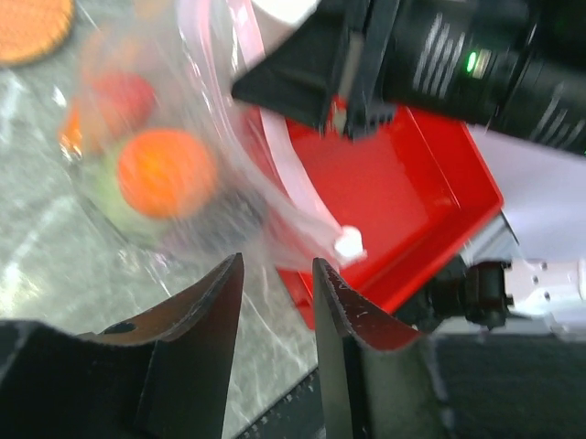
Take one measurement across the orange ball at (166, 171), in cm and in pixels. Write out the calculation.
Real size ≈ 7.1 cm
Edges: (158, 129), (175, 217)
Size in the image = √((175 − 158)² + (217 − 129)²) = 90 px
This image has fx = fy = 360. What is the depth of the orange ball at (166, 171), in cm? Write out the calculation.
Distance from the camera = focal length × real size ÷ size in the image = 360 × 7.1 ÷ 90 = 28.4 cm
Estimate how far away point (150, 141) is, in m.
0.277
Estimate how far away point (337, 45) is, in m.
0.190
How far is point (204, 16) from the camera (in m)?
0.232
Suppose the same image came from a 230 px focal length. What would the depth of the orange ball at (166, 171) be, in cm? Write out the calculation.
Distance from the camera = focal length × real size ÷ size in the image = 230 × 7.1 ÷ 90 = 18.1 cm
